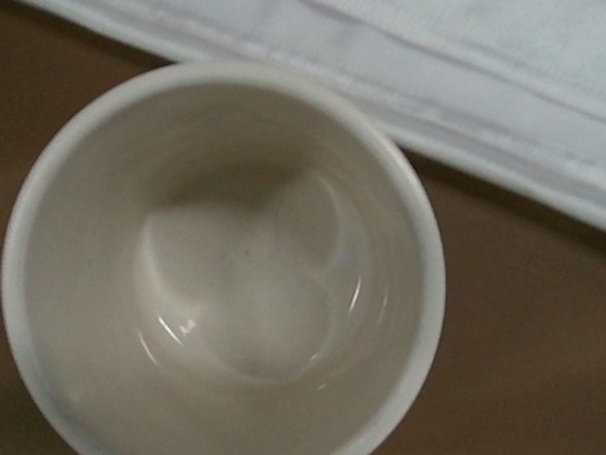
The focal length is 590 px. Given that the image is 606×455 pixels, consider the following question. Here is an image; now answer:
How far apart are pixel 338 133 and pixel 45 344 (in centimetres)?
7.6

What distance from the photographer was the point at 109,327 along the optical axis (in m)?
0.15

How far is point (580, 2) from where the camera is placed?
0.24 m

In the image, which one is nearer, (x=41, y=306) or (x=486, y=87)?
(x=41, y=306)

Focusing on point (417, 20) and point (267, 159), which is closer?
point (267, 159)

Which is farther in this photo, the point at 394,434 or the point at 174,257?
the point at 394,434

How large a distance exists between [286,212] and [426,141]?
3.24 inches

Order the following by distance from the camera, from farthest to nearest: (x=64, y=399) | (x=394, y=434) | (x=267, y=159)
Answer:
(x=394, y=434), (x=267, y=159), (x=64, y=399)

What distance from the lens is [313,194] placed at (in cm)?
17.5

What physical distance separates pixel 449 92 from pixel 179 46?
108mm

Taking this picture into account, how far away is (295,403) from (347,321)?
0.03 meters

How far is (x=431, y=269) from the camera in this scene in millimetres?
120

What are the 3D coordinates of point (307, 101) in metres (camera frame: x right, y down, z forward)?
(0.001, -0.025, 0.121)

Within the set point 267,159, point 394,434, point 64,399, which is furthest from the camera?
point 394,434

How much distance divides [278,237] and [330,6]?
0.11 meters

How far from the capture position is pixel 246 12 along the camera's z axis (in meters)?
0.24

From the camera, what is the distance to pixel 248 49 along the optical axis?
0.24 metres

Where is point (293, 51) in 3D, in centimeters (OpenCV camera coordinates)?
(-0.4, -6.9, 23.8)

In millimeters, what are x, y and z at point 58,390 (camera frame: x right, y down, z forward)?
(-50, 33, 117)

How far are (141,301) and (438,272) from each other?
0.09 meters

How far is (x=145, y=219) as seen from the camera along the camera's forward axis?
0.17 metres

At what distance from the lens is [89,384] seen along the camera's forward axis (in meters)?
0.13

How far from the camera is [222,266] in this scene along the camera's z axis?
0.18m
